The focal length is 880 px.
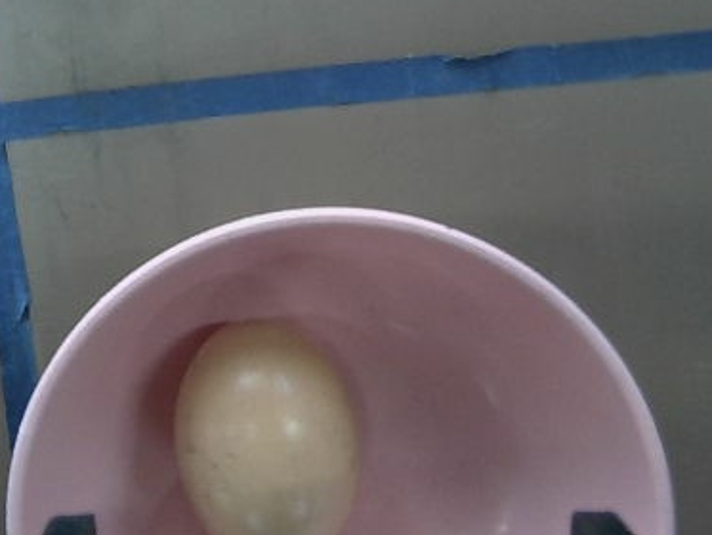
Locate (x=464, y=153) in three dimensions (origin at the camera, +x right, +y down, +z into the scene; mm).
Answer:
(27, -29, 226)

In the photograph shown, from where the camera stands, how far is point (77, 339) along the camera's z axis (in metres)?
0.173

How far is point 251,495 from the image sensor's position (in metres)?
0.205

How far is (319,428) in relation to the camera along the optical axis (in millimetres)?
209

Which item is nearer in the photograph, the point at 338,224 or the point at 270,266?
the point at 338,224

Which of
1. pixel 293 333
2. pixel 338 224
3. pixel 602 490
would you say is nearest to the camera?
pixel 338 224

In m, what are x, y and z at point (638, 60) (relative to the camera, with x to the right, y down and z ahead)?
(0.070, -0.051, 0.225)

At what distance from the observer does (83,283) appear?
0.228 metres

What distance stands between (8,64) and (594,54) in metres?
0.149

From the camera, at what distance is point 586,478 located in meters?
0.200

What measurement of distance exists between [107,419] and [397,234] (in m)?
0.083

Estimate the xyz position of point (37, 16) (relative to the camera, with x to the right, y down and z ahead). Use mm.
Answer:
(-82, -64, 217)

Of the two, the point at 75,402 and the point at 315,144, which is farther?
the point at 315,144

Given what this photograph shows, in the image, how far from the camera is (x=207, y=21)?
0.717 ft

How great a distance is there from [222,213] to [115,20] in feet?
0.185

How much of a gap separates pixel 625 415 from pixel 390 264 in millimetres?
56

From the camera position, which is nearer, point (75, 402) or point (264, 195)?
point (75, 402)

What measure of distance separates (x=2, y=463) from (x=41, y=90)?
102 mm

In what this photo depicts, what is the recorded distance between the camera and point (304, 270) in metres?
0.204

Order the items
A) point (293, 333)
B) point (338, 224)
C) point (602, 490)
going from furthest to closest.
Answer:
point (293, 333)
point (602, 490)
point (338, 224)

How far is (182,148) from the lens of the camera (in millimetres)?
223

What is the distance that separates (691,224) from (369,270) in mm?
88

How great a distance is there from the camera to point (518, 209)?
229mm
